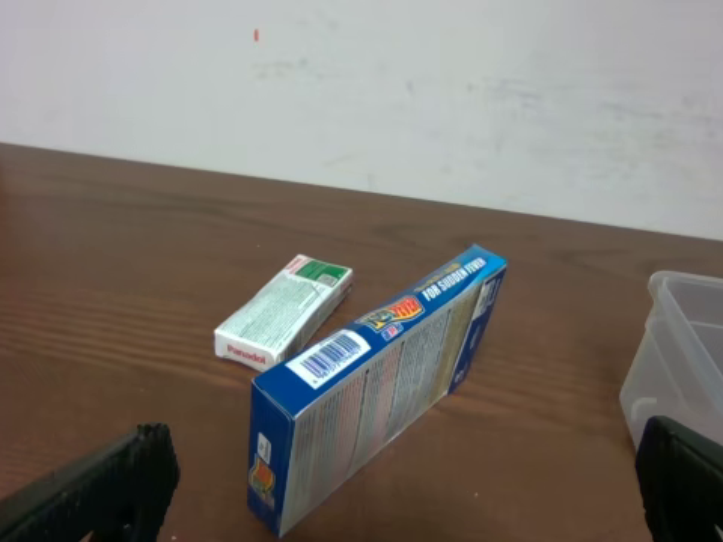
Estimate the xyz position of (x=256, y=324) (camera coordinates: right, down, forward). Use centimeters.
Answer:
(-7.1, 3.7, 34.1)

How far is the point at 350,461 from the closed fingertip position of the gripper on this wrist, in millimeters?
176

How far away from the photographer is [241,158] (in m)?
0.629

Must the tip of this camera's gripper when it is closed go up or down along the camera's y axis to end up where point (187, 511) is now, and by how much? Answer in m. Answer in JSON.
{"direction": "down", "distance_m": 0.089}

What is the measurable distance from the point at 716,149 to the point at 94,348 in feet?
2.140

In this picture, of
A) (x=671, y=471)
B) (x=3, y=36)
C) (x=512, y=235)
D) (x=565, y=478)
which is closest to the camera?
(x=671, y=471)

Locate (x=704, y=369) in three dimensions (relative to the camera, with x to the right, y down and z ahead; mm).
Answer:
(167, 48, 226)

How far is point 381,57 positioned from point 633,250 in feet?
1.185

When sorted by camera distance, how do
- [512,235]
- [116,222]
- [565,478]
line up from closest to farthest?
[565,478] → [116,222] → [512,235]

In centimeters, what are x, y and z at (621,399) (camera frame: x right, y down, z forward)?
(18.5, 9.2, 33.4)

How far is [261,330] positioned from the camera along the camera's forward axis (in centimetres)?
33.8

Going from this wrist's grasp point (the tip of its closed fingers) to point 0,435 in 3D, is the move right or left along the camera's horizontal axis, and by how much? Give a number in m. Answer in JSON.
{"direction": "left", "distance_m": 0.207}

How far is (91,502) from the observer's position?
74 millimetres

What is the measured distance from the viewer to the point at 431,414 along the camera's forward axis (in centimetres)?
31.9

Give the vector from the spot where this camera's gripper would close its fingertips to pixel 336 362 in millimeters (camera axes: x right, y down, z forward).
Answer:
(-16, 5, 114)

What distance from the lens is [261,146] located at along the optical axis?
0.617 m

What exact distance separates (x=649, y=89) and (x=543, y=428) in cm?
41.2

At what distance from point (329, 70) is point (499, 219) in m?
0.264

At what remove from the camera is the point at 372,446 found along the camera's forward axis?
0.274 metres

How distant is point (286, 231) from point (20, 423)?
0.287 meters

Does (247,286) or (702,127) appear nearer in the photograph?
(247,286)

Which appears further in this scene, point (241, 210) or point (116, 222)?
point (241, 210)

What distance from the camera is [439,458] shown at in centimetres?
29.0

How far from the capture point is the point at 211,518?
252 mm

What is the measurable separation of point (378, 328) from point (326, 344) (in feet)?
0.089

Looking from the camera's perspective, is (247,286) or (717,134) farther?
(717,134)

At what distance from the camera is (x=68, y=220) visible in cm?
50.3
